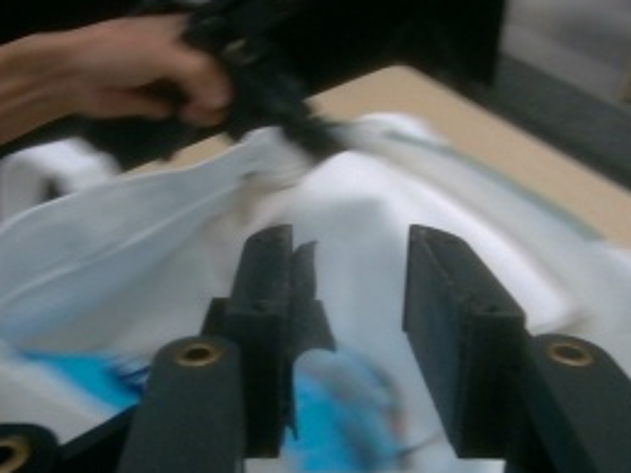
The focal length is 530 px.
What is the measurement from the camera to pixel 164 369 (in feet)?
0.21

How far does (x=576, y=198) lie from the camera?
0.52 meters

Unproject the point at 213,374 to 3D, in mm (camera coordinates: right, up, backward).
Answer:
(-12, -17, -64)

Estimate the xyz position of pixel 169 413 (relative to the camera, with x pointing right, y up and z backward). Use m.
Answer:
(-0.016, -0.019, -0.057)

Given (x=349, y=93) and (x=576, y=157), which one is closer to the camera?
(x=349, y=93)

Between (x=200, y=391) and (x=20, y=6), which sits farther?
(x=20, y=6)

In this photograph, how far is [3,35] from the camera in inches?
41.88

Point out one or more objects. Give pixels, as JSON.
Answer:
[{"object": "blue packet", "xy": [347, 410]}]

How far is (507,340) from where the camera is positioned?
72 mm

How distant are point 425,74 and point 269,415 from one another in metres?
1.76

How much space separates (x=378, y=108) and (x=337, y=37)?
94.1 centimetres

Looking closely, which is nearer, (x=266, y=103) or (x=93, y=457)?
(x=93, y=457)

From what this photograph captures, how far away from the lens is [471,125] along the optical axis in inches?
24.16

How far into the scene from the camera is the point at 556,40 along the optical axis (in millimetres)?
2043

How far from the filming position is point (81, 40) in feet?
1.03

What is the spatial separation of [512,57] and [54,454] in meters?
2.20

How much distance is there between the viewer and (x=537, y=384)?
64 mm

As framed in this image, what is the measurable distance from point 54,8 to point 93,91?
3.075 feet
